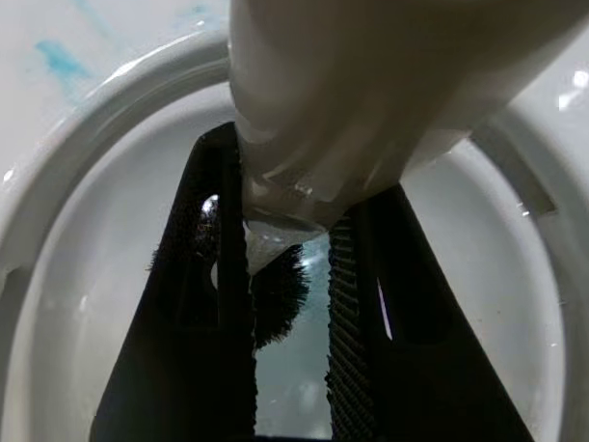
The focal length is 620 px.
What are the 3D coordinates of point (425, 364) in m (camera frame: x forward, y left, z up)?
(0.083, -0.016, -0.018)

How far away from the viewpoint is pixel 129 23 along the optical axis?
0.844ft

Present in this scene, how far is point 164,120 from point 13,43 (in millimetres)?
91

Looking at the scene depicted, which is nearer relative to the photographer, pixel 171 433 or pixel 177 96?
pixel 171 433

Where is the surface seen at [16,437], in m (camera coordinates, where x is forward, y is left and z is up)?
(0.300, 0.138, -0.107)

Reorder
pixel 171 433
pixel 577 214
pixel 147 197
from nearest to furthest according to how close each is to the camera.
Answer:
pixel 171 433, pixel 577 214, pixel 147 197

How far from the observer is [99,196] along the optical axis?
328 mm

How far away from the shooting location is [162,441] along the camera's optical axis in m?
0.070

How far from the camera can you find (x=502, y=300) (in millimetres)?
357

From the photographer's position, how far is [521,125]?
0.930 ft

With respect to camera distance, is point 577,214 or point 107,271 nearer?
point 577,214

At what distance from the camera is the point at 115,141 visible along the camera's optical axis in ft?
1.016

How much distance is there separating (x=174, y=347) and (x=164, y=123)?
0.851ft

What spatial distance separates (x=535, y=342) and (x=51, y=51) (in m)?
0.280

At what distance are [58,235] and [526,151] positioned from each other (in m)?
0.234

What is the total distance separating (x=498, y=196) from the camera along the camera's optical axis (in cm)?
34.2

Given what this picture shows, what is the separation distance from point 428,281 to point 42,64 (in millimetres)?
218

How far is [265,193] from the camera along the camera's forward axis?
10.9 centimetres

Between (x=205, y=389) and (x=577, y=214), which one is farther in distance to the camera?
(x=577, y=214)

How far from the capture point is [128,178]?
0.336m

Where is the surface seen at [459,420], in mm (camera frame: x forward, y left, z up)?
(77, -19, -23)

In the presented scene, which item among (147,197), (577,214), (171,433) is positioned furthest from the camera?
(147,197)

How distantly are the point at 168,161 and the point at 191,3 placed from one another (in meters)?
0.108
